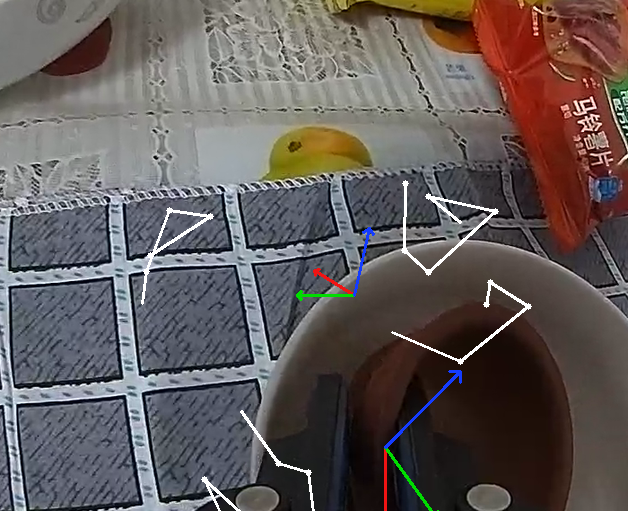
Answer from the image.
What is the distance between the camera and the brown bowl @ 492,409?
0.128 m.
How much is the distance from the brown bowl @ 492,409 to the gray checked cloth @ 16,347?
0.143 m.
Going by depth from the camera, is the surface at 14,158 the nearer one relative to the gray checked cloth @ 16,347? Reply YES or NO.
NO.
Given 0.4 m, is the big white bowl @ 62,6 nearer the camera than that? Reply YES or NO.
YES.
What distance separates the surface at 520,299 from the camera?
0.149 m.
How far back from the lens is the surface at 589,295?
0.145 m.
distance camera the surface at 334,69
0.247 m.
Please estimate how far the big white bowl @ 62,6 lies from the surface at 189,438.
0.150 m.
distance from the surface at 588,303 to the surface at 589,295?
0.003 m.
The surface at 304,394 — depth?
0.123 m.
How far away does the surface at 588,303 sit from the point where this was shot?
0.145 m.
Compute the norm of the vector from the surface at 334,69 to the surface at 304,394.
0.171 m.
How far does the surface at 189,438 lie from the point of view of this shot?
0.159 m.
